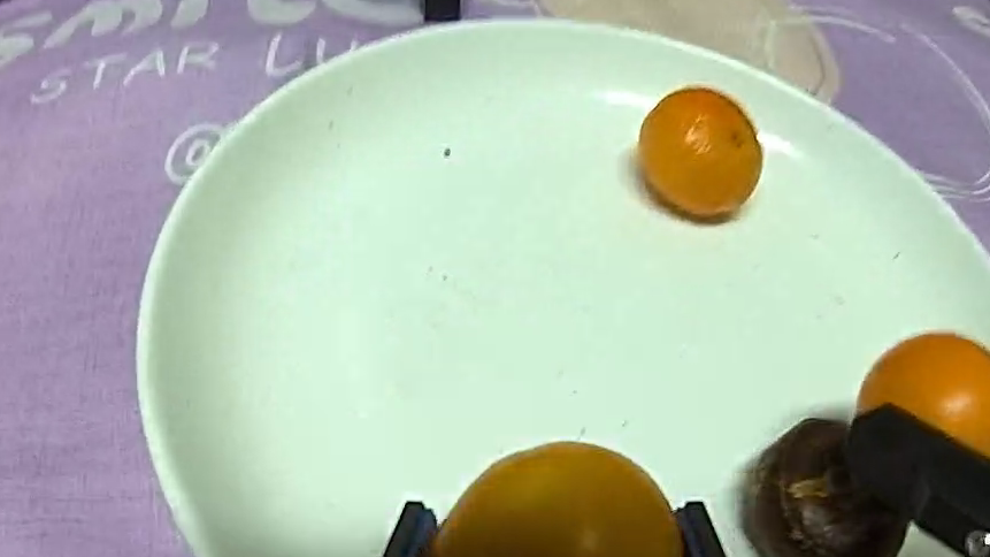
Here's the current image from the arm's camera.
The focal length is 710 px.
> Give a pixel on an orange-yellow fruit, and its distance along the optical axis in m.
(546, 529), 0.10 m
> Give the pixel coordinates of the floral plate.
I don't see any floral plate in this image.
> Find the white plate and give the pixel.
(322, 299)
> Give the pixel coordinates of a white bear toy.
I can't answer that: there isn't a white bear toy in the photo.
